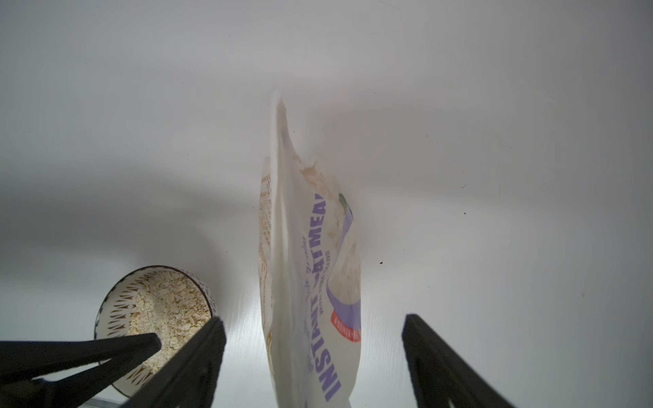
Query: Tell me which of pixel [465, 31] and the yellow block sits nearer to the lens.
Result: no yellow block in view
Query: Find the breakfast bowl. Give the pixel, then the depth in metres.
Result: [155, 304], 0.255m
